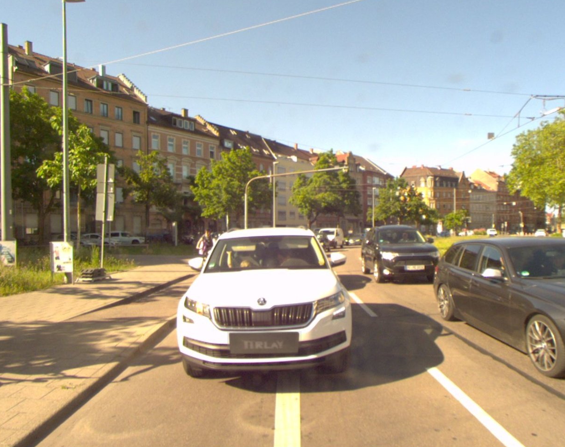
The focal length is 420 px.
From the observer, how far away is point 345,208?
5875 centimetres

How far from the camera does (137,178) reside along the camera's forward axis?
3708cm

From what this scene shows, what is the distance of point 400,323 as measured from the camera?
24.8 feet

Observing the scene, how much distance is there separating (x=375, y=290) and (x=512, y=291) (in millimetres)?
6804

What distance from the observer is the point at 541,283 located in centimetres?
594

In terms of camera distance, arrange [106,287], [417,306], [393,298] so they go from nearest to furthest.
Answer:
[417,306], [393,298], [106,287]

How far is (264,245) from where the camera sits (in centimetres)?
570

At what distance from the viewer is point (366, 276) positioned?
1479 centimetres

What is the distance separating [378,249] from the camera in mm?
12404

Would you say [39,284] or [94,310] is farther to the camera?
[39,284]

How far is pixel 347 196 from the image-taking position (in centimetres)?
5825

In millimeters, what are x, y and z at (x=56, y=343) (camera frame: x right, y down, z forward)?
(-3443, 1835, 6384)

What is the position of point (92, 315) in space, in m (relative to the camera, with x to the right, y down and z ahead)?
(-3.97, 1.93, 8.77)

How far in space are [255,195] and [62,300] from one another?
35.5m

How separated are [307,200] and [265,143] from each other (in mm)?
26946

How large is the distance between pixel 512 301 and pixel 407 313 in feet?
11.7

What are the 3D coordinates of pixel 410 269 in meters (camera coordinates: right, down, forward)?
(3.46, 1.27, 11.39)

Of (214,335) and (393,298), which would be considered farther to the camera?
(393,298)

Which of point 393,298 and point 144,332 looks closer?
point 144,332

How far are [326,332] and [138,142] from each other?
56360mm

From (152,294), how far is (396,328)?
24.4ft

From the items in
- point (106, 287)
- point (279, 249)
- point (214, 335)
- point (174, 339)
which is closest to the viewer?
point (214, 335)

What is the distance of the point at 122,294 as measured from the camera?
37.5 feet
